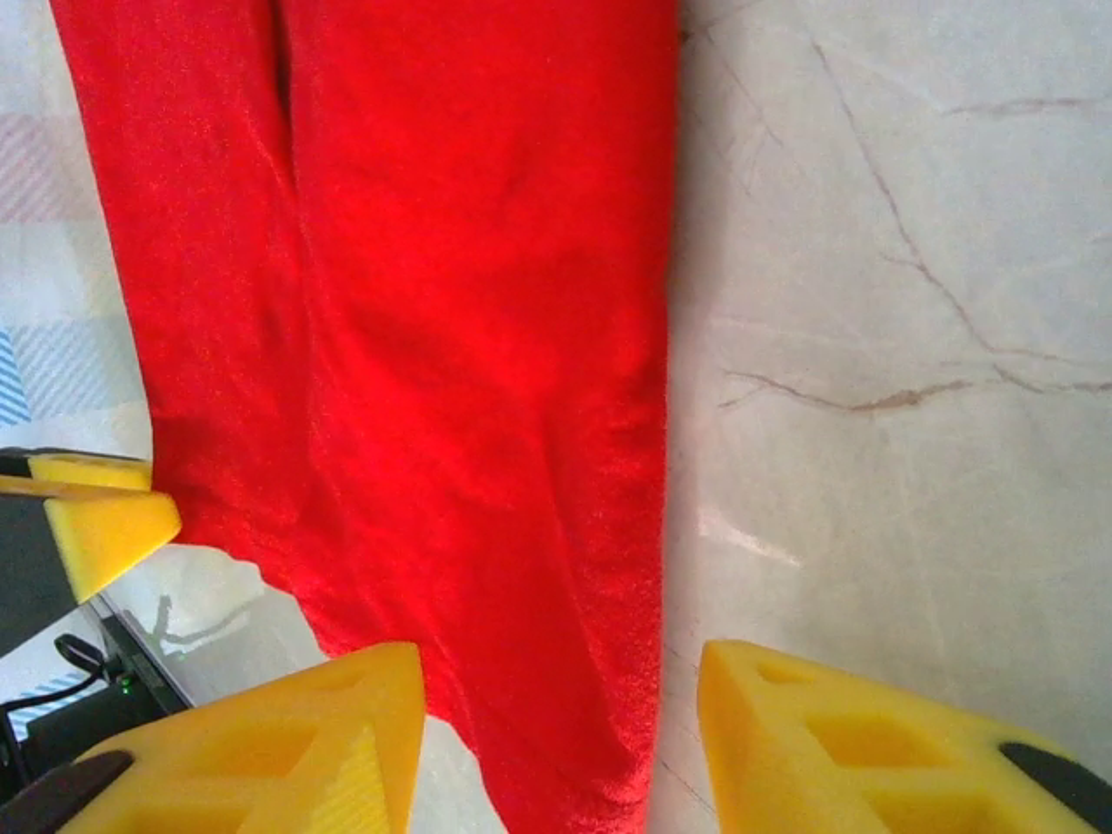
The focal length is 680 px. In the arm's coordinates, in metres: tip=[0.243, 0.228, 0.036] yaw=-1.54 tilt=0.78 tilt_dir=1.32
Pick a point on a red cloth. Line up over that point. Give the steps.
Red cloth: at (388, 212)
Where the gripper would land: (646, 618)
Error right in the picture ≈ -0.054 m
Error up in the picture ≈ 0.063 m
Picture right, in the arm's axes = (cos(yaw), sin(yaw)) = (cos(-1.54), sin(-1.54)) = (0.031, -1.000)
Picture up, in the arm's axes = (-sin(yaw), cos(yaw)) = (1.000, 0.031)
Move = error right × picture right + error up × picture up = -0.054 × (0.031, -1.000) + 0.063 × (1.000, 0.031) = (0.061, 0.056) m
New position = tip + move = (0.243, 0.228) + (0.061, 0.056) = (0.304, 0.284) m
Distance to move = √(0.061² + 0.056²) = 0.083 m
Lined up already (within 0.02 m)? 0.083 ≥ 0.02, so no
